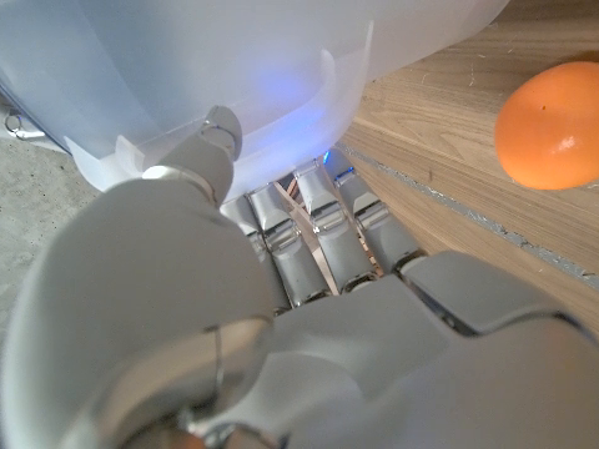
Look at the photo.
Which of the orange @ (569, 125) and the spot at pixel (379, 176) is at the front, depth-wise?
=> the orange @ (569, 125)
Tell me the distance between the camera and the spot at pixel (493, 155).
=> 28.7 cm
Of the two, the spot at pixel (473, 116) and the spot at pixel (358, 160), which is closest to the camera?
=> the spot at pixel (473, 116)
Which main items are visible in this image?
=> A robotic hand, a translucent plastic container, an orange round object and a wooden surface.
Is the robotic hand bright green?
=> No, the robotic hand is grey with shiny metallic parts.
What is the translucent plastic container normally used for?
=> It is normally used for storing or carrying items.
